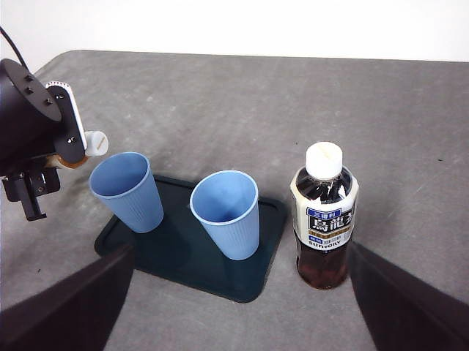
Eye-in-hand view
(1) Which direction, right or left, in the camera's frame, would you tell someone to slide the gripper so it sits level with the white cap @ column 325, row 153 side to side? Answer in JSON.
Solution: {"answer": "right"}
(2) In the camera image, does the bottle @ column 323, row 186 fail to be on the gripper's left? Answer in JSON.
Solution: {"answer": "yes"}
